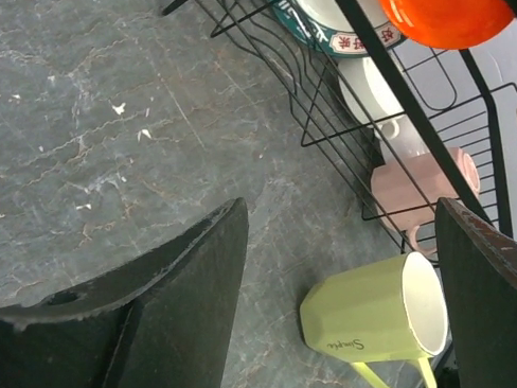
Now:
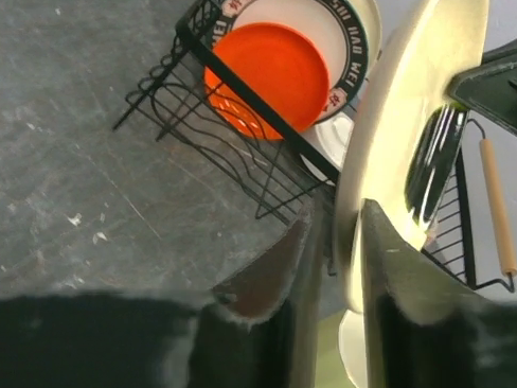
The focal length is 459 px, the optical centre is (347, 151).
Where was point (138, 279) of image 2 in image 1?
[181, 189]
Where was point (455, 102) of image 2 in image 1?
moved
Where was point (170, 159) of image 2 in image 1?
[216, 63]
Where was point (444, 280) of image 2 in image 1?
on the gripper
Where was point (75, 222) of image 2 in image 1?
[120, 111]
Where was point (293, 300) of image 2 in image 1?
on the gripper
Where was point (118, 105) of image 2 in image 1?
out of view
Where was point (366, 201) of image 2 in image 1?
moved
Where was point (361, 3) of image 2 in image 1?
out of view
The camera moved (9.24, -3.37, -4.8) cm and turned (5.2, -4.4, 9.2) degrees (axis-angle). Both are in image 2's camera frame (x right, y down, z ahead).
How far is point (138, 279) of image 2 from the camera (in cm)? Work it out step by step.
Same point in image 1: (181, 189)
Lens distortion: small
Without the rotation = (181, 189) rotated by (-5.2, 4.4, -9.2) degrees = (229, 253)
Disparity in x = 229 − 138 = 91 px
Pixels from centre = 229 − 347 = -118 px
Depth = (focal length × move right − pixels from centre × move ahead) / disparity = (459 × 9.24 − (-118) × (-4.8)) / 91 = (4241.16 − 566.4) / 91 = 3674.76 / 91 = 40.4 cm
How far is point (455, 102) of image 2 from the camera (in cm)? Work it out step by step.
Same point in image 1: it moved, so can't triangulate
Estimated depth ≈ 24.8 cm
